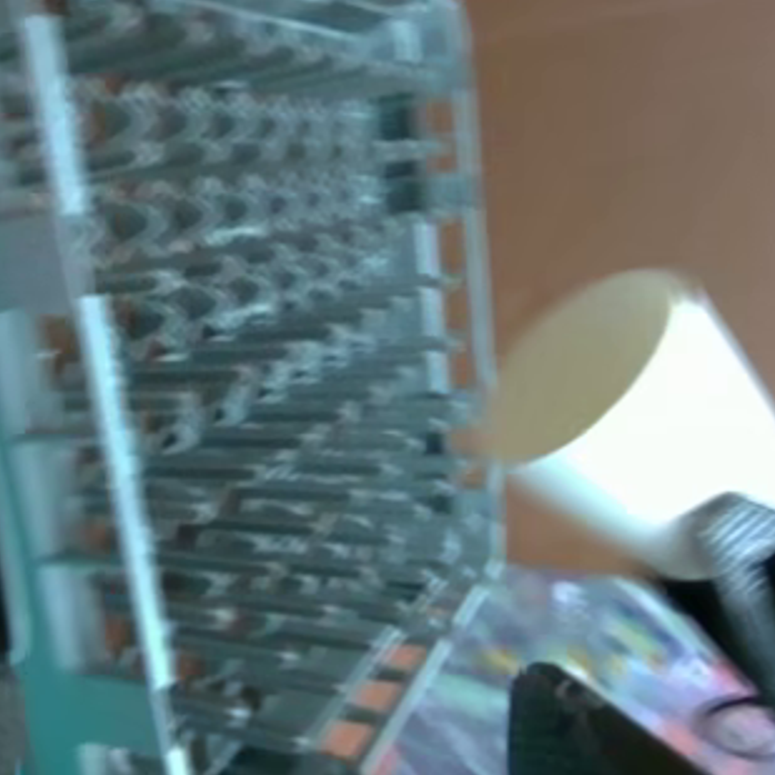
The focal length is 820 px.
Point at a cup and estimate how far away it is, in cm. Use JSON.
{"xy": [635, 427], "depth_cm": 23.1}
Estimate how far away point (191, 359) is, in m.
0.483
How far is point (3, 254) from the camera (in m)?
0.303
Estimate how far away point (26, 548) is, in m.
0.339
